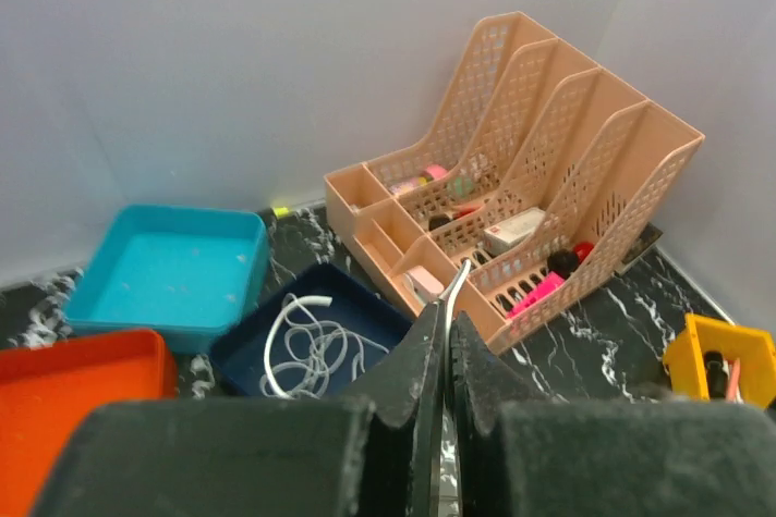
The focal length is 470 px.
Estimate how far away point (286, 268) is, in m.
0.68
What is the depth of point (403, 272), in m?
0.67
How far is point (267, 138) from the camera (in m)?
0.63
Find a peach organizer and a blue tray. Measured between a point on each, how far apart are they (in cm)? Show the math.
Peach organizer: pixel (549, 140), depth ≈ 64.5 cm
Blue tray: pixel (171, 282), depth ≈ 62.4 cm
Offset across the image ≈ 54.4 cm
Depth offset = 64.5 - 62.4 = 2.1 cm
Total distance = sqrt(offset across the image^2 + depth offset^2) = sqrt(54.4^2 + 2.1^2) = 54.4 cm
